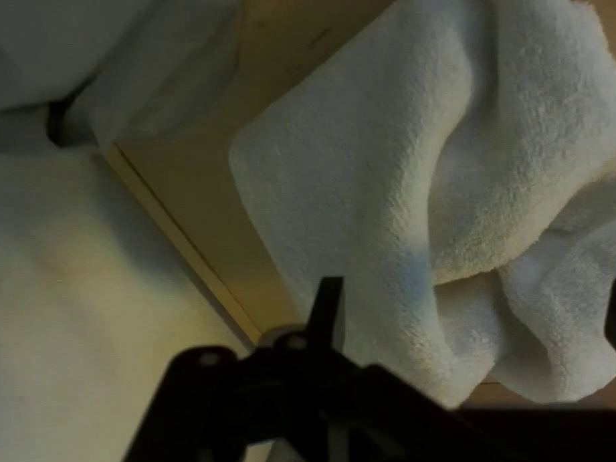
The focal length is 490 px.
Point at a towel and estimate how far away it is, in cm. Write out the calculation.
Location: (459, 172)
Endpoints: (361, 31), (595, 390)
Size in pixels = √((595 − 361)² + (390 − 31)²) = 429 px
Actual size ≈ 18.5 cm
Distance from the camera = focal length × actual size / size in pixels = 490 × 18.5 / 429 = 21.1 cm
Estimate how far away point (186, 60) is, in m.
0.269
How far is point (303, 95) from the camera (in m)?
0.232
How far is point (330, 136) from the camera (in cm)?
22.3
